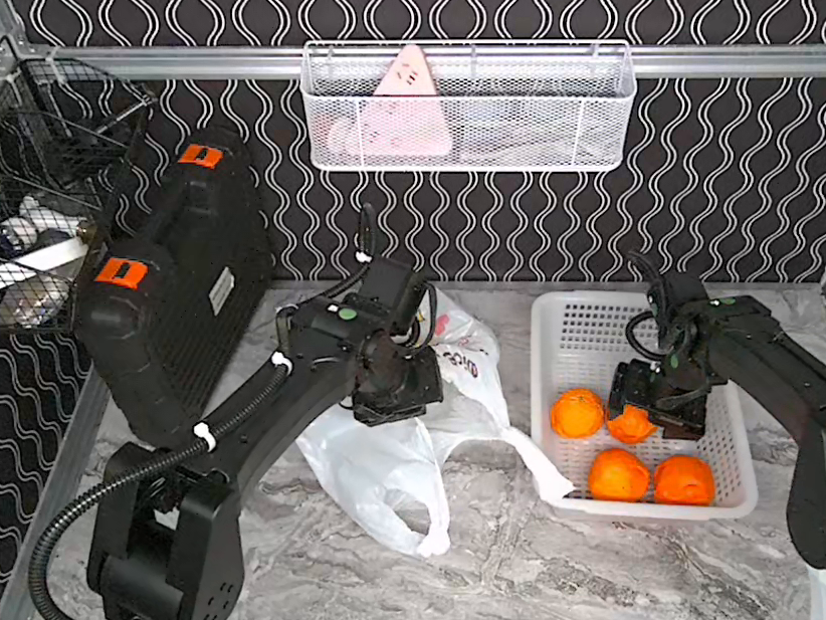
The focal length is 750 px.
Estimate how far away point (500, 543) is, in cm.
95.1
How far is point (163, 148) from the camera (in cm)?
108.0
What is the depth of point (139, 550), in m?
0.522
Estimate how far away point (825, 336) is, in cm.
117.5
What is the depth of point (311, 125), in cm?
90.8
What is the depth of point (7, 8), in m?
0.899
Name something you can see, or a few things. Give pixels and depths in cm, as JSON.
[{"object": "pink triangle item", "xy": [405, 117], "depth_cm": 88.0}, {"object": "black tool case", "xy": [165, 318], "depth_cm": 89.8}, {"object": "white rolls in wire basket", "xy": [42, 247], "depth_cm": 76.4}]
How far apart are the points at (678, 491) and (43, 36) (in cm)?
97.7
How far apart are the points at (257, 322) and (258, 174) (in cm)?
22.6
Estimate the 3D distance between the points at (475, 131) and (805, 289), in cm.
64.8
